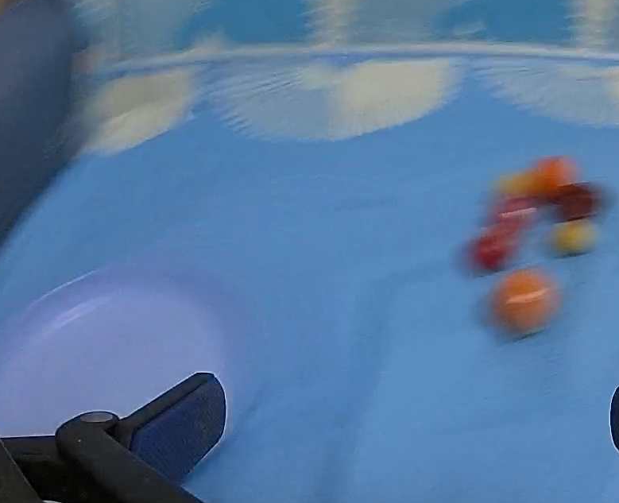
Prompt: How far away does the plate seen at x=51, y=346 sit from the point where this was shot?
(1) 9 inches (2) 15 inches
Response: (2)

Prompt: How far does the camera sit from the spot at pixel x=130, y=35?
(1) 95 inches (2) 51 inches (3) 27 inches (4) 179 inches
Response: (3)

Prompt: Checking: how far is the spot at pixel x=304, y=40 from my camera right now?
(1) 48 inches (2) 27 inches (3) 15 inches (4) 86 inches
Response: (2)

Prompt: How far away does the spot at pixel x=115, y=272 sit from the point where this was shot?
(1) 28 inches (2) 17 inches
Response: (2)

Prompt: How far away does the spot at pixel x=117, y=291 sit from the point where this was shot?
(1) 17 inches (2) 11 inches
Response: (1)

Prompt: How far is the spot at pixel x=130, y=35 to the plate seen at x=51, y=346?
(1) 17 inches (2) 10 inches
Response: (1)

